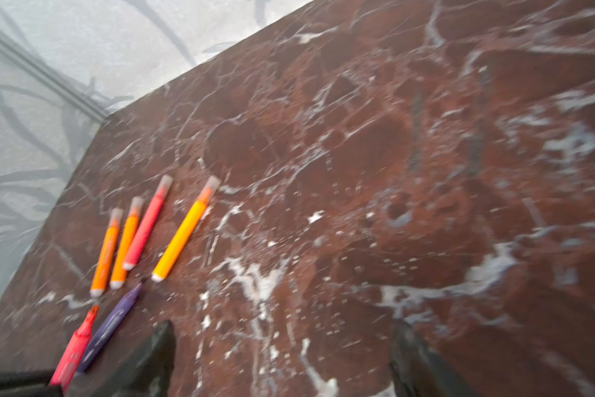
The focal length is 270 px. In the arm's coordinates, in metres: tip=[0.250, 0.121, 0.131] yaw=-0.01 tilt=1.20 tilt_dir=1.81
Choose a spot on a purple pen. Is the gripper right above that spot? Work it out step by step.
Purple pen: at (126, 303)
Spot straight below the gripper: (377, 364)
Error right in the image ≈ -0.279 m
Error up in the image ≈ 0.072 m
Image right, in the arm's axes = (cos(yaw), sin(yaw)) = (cos(-0.01), sin(-0.01)) = (1.000, -0.010)
Image up, in the arm's axes = (-sin(yaw), cos(yaw)) = (0.010, 1.000)
Move = error right * image right + error up * image up = -0.279 * (1.000, -0.010) + 0.072 * (0.010, 1.000) = (-0.278, 0.075) m
Goal = tip + move = (0.250, 0.121) + (-0.278, 0.075) = (-0.028, 0.196) m
Length of the move = sqrt((-0.278)^2 + 0.075^2) = 0.288 m
Lined up (within 0.02 m)? 0.288 >= 0.02, so no
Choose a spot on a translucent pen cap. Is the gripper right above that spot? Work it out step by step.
Translucent pen cap: at (215, 182)
Spot straight below the gripper: (377, 364)
Error right in the image ≈ -0.162 m
Error up in the image ≈ 0.195 m
Image right, in the arm's axes = (cos(yaw), sin(yaw)) = (cos(-0.01), sin(-0.01)) = (1.000, -0.010)
Image up, in the arm's axes = (-sin(yaw), cos(yaw)) = (0.010, 1.000)
Move = error right * image right + error up * image up = -0.162 * (1.000, -0.010) + 0.195 * (0.010, 1.000) = (-0.160, 0.197) m
Goal = tip + move = (0.250, 0.121) + (-0.160, 0.197) = (0.090, 0.318) m
Length of the move = sqrt((-0.160)^2 + 0.197^2) = 0.254 m
Lined up (within 0.02 m)? 0.254 >= 0.02, so no
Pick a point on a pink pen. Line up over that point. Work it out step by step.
Pink pen: at (156, 204)
Spot straight below the gripper: (377, 364)
Error right in the image ≈ -0.273 m
Error up in the image ≈ 0.200 m
Image right, in the arm's axes = (cos(yaw), sin(yaw)) = (cos(-0.01), sin(-0.01)) = (1.000, -0.010)
Image up, in the arm's axes = (-sin(yaw), cos(yaw)) = (0.010, 1.000)
Move = error right * image right + error up * image up = -0.273 * (1.000, -0.010) + 0.200 * (0.010, 1.000) = (-0.271, 0.203) m
Goal = tip + move = (0.250, 0.121) + (-0.271, 0.203) = (-0.021, 0.324) m
Length of the move = sqrt((-0.271)^2 + 0.203^2) = 0.339 m
Lined up before the move (within 0.02 m)? 0.339 >= 0.02, so no
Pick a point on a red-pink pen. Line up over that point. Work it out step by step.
Red-pink pen: at (80, 339)
Spot straight below the gripper: (377, 364)
Error right in the image ≈ -0.247 m
Error up in the image ≈ 0.028 m
Image right, in the arm's axes = (cos(yaw), sin(yaw)) = (cos(-0.01), sin(-0.01)) = (1.000, -0.010)
Image up, in the arm's axes = (-sin(yaw), cos(yaw)) = (0.010, 1.000)
Move = error right * image right + error up * image up = -0.247 * (1.000, -0.010) + 0.028 * (0.010, 1.000) = (-0.247, 0.030) m
Goal = tip + move = (0.250, 0.121) + (-0.247, 0.030) = (0.003, 0.151) m
Length of the move = sqrt((-0.247)^2 + 0.030^2) = 0.249 m
Lined up before the move (within 0.02 m)? 0.249 >= 0.02, so no
